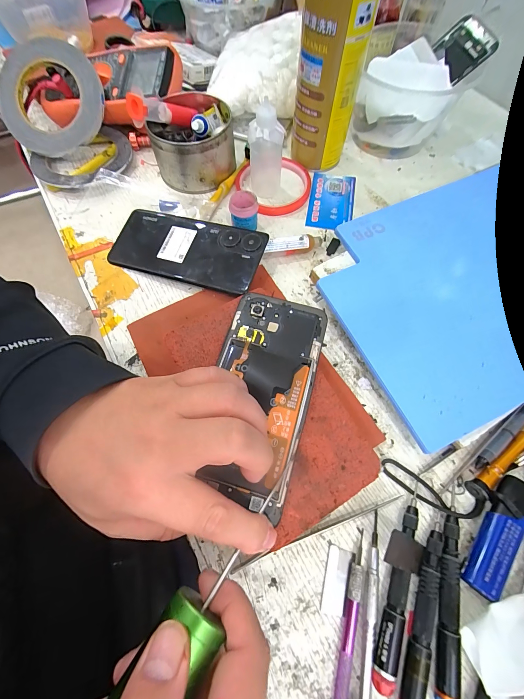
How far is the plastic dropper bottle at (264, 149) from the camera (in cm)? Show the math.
Edges: (268, 100), (258, 201)
Physical size ~ 10.9 cm
Size in pixels = sqrt((268 - 258)**2 + (201 - 100)**2) = 101 px
Focal length ~ 290 px
Distance = focal length * physical size / size in pixels = 290 * 10.9 / 101 = 31.3 cm
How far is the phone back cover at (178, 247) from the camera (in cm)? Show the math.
Edges: (120, 232), (259, 265)
Physical size ~ 14.9 cm
Size in pixels = sqrt((259 - 120)**2 + (265 - 232)**2) = 143 px
Distance = focal length * physical size / size in pixels = 290 * 14.9 / 143 = 30.2 cm
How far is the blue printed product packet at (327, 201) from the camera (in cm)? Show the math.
Edges: (334, 176), (327, 230)
Physical size ~ 6.5 cm
Size in pixels = sqrt((334 - 327)**2 + (230 - 176)**2) = 54 px
Distance = focal length * physical size / size in pixels = 290 * 6.5 / 54 = 34.9 cm
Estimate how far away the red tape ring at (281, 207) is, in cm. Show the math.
Edges: (235, 185), (311, 185)
Physical size ~ 9.1 cm
Size in pixels = 311 - 235 = 76 px
Distance = focal length * physical size / size in pixels = 290 * 9.1 / 76 = 34.7 cm
